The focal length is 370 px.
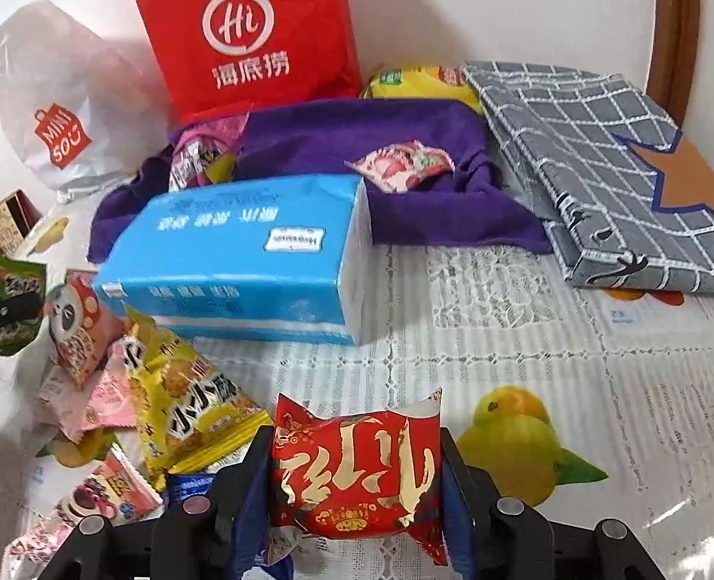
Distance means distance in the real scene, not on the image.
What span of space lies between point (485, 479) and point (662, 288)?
21.0cm

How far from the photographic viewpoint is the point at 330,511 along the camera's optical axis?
7.8cm

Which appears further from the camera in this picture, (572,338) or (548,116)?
(548,116)

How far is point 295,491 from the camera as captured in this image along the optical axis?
0.275ft

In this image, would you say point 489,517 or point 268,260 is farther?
point 268,260

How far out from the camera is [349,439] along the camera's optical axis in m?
0.092

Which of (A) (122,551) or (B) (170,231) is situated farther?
(B) (170,231)

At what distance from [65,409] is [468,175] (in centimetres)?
30.8

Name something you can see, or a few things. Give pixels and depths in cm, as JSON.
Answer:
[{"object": "yellow bag", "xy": [191, 407], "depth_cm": 14.9}, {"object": "fruit-print tablecloth", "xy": [553, 355], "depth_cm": 17.5}, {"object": "small packet", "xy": [402, 164], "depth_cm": 27.2}, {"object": "grey checked cloth", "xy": [613, 177], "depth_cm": 25.1}, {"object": "blue tissue pack", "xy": [252, 260], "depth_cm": 16.4}, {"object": "panda-print packet", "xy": [77, 324], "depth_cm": 17.7}]

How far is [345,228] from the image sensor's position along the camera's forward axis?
170 mm

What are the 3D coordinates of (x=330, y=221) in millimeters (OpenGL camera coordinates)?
(-13, 33, -174)

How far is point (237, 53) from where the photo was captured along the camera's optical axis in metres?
0.336

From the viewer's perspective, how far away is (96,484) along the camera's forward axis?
12.4 centimetres

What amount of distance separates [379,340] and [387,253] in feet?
0.226

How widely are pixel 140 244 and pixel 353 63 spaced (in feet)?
1.031

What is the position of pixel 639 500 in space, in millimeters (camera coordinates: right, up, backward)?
(137, -93, -113)

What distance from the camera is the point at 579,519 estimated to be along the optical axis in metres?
0.114

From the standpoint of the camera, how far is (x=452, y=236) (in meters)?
0.234
